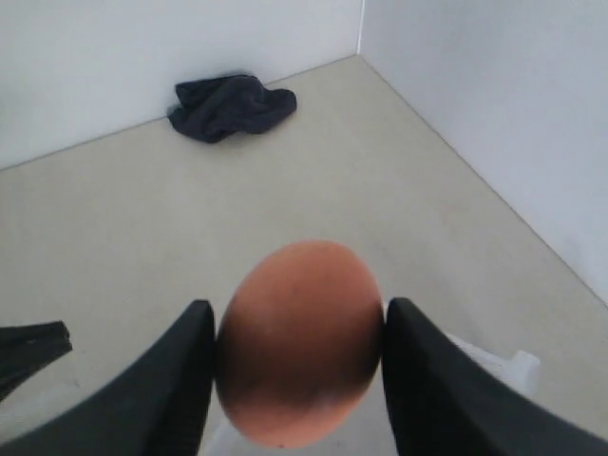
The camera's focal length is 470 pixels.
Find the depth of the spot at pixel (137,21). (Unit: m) 0.652 meters.
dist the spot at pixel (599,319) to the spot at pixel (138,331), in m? 0.552 meters.
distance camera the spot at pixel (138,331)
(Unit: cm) 56.4 centimeters.
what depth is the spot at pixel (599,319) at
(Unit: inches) 22.2 inches.
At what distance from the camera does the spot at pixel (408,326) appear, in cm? 9.9 centimeters.
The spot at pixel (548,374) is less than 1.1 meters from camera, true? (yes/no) Yes.
